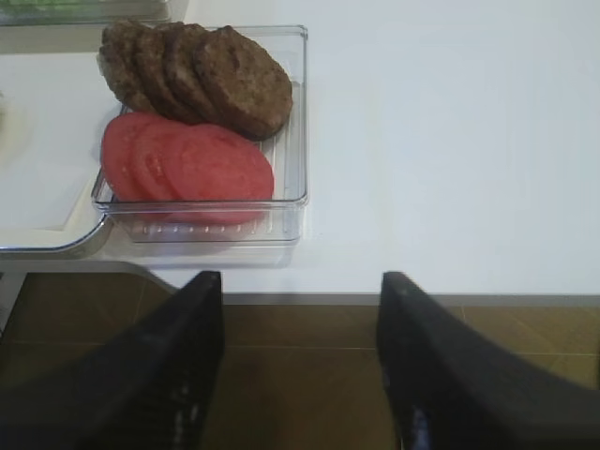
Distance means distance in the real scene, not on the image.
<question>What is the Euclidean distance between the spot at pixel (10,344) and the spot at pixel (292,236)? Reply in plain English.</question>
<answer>Going straight from the spot at pixel (10,344) to the spot at pixel (292,236) covers 127.3 cm.</answer>
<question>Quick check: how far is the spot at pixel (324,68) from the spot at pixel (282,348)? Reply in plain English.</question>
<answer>From the spot at pixel (324,68) to the spot at pixel (282,348) it is 94.6 cm.</answer>
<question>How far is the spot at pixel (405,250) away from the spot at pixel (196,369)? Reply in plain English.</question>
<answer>The spot at pixel (405,250) and the spot at pixel (196,369) are 23.2 cm apart.</answer>
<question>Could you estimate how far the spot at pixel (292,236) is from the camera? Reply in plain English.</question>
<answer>The camera's distance to the spot at pixel (292,236) comes out to 31.5 cm.</answer>
